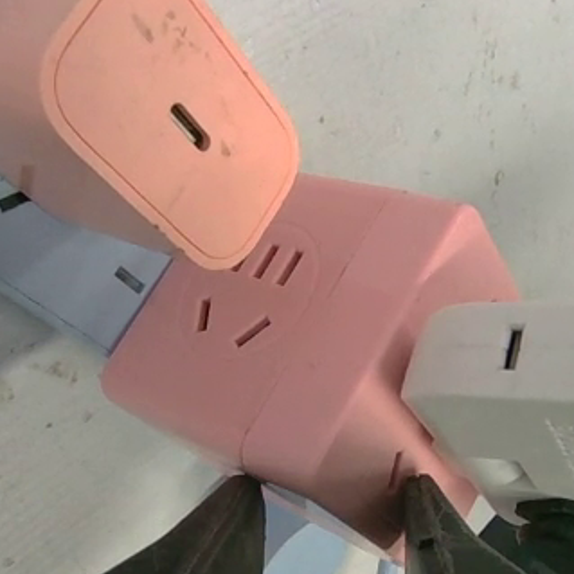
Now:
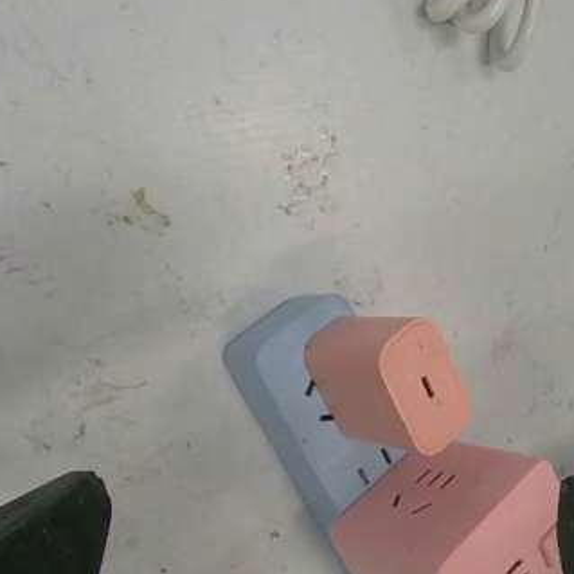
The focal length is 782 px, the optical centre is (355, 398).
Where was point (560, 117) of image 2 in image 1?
out of view
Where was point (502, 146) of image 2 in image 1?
out of view
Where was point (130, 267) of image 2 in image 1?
out of view
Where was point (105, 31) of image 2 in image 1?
out of view
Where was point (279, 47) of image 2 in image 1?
out of view
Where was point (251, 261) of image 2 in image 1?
out of view
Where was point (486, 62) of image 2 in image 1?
out of view
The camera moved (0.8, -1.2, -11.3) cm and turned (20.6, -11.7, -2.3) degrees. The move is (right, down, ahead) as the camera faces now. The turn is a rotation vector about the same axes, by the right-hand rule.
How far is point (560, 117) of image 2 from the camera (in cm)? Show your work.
In image 1: out of view, so can't triangulate
Depth by eye ≈ 37.4 cm
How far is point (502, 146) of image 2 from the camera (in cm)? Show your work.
In image 1: out of view, so can't triangulate
Depth by eye ≈ 35.3 cm
